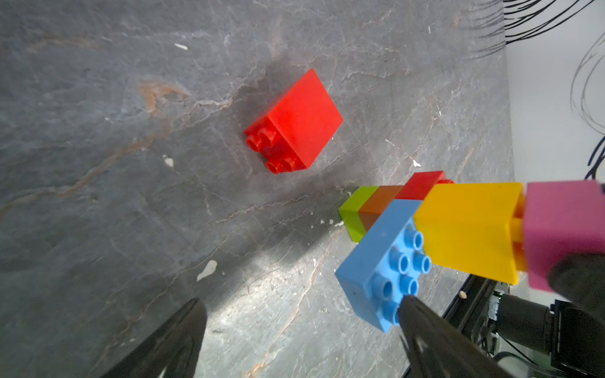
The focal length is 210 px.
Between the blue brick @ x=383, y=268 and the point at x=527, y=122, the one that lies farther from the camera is the point at x=527, y=122.
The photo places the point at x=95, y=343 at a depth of 8.6 centimeters.
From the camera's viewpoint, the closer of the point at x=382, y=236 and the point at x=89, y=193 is the point at x=89, y=193.
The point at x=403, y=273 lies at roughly 10.4 centimeters from the camera.
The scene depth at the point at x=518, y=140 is 48.8 centimeters.
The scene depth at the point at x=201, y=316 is 9.2 centimeters.
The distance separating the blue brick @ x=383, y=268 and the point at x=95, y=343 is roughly 12.6 centimeters.
